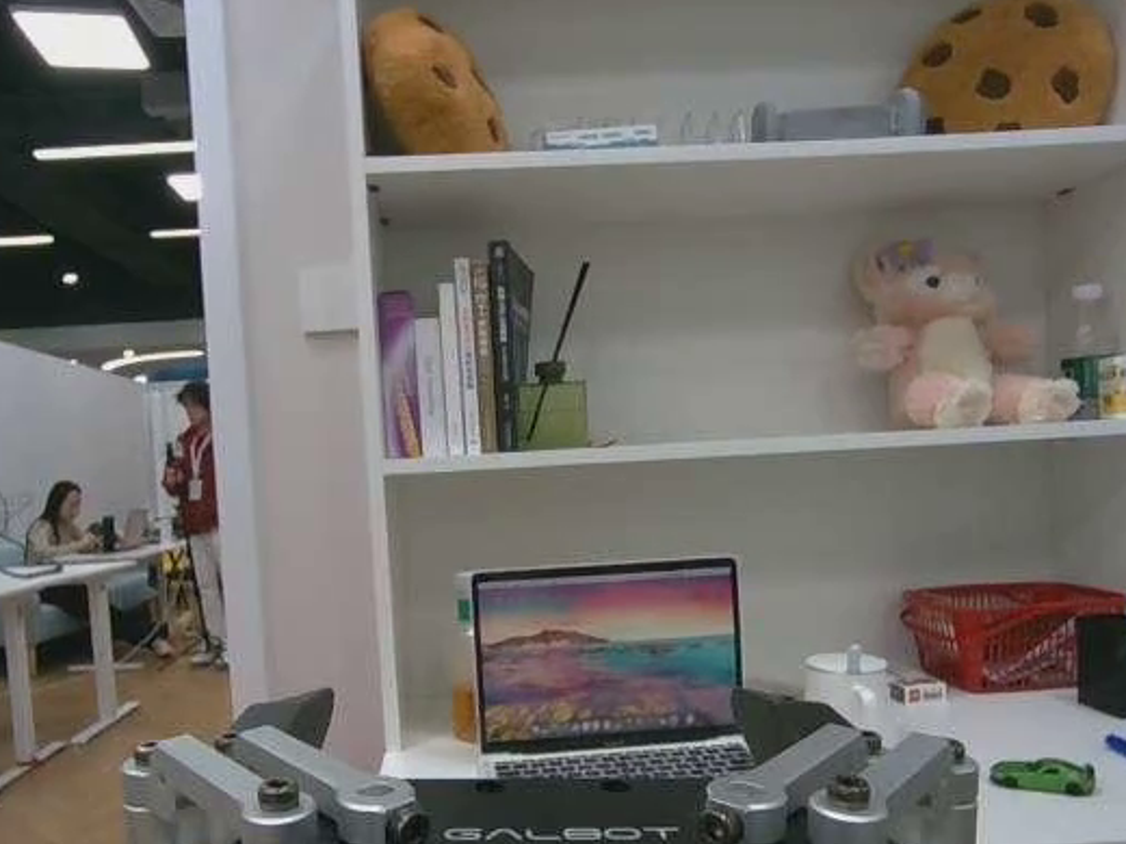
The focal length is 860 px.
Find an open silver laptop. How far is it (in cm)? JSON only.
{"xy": [609, 667], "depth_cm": 95.5}
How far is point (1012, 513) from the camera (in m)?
1.266
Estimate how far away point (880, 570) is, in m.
1.264
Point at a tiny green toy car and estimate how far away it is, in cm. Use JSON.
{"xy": [1044, 775], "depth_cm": 78.8}
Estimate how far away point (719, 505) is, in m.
1.253
